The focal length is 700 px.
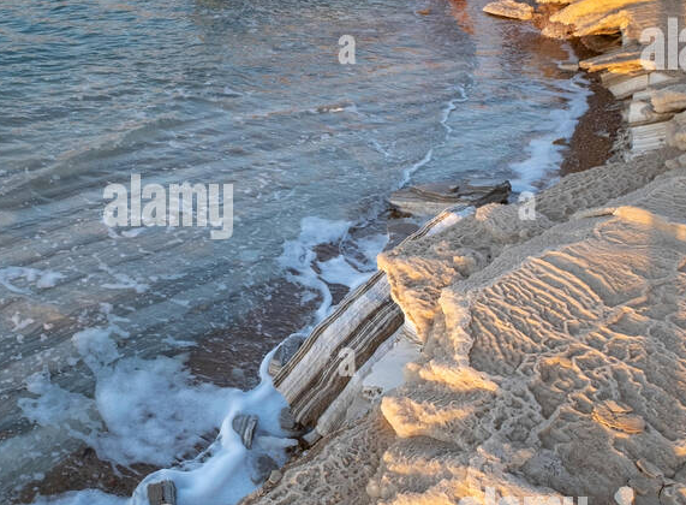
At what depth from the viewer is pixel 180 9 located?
17.1m

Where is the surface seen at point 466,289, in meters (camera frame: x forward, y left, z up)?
(4.15, -0.63, -0.21)

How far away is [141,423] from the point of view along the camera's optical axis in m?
4.91

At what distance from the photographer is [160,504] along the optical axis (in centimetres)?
414

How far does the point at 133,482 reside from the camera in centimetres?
443

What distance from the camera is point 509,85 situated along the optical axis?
41.5 feet

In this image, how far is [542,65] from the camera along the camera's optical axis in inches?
540

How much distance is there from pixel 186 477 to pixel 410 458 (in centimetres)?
201

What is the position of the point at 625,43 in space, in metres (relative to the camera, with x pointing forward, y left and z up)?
(12.54, -4.20, 3.25)

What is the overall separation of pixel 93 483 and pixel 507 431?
2685mm

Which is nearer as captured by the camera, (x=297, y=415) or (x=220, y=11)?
(x=297, y=415)

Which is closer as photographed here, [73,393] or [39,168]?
[73,393]

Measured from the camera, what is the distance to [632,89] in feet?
35.9

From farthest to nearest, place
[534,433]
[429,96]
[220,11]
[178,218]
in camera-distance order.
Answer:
1. [220,11]
2. [429,96]
3. [178,218]
4. [534,433]

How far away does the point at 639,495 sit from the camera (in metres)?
2.97

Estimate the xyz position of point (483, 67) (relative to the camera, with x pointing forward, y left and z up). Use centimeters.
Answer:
(1364, -233, 328)

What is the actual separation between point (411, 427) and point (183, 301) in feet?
11.8

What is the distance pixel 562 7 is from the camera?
52.9 feet

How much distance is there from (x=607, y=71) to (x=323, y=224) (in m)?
6.43

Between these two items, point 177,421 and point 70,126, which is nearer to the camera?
point 177,421

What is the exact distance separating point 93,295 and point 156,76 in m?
7.13

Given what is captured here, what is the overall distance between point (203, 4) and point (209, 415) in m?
15.0

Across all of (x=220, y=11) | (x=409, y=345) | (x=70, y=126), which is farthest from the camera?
(x=220, y=11)
